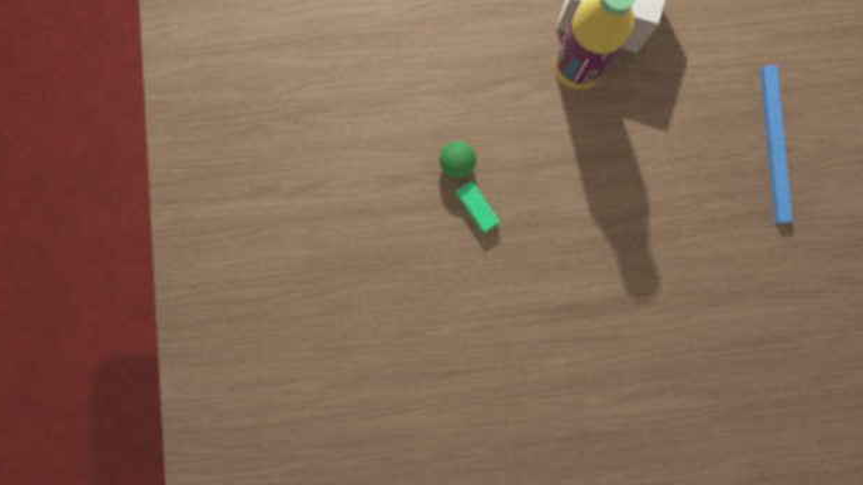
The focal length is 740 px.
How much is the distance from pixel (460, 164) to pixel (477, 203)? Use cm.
5 centimeters

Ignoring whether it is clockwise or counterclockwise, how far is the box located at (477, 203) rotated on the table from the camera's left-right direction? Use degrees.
57 deg

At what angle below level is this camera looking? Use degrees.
82 deg

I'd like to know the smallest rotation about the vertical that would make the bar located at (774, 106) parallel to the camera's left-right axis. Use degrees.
88 deg

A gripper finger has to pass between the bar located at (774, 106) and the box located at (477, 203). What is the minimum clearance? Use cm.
30 centimeters

